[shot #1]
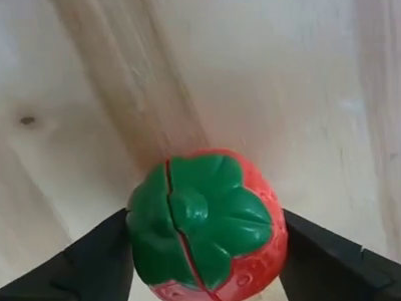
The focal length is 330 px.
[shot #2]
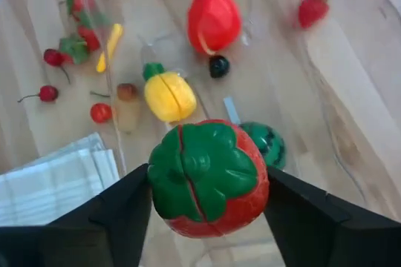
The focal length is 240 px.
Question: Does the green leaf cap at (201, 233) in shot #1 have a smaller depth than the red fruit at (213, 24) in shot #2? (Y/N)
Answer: Y.

